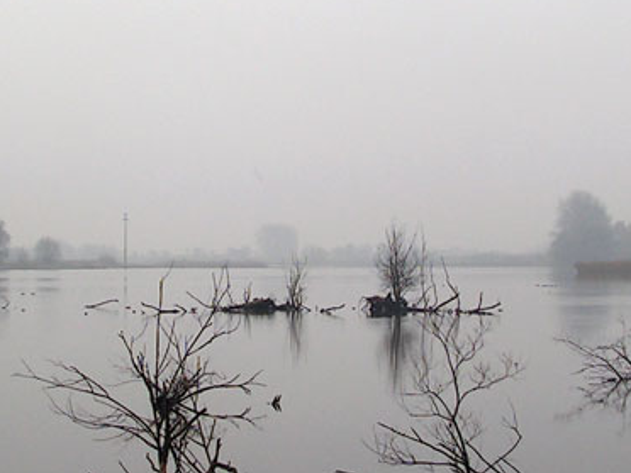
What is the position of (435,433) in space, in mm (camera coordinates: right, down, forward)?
(1958, 3245, 18393)

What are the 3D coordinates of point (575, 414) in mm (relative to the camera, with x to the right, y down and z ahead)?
(5124, 3529, 22194)

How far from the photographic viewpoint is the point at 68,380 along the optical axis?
2625 cm

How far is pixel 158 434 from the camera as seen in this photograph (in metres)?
11.9

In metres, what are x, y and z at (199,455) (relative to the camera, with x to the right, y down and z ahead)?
(-1.77, 3.34, 16.90)

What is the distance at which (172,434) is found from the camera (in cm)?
1226

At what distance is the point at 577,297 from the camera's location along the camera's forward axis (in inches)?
2761

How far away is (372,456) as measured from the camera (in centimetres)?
1685

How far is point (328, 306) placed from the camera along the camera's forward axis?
66.1m

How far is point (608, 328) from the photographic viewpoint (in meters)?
42.8

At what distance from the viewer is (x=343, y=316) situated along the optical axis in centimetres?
5651

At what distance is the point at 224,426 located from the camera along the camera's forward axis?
64.5 feet
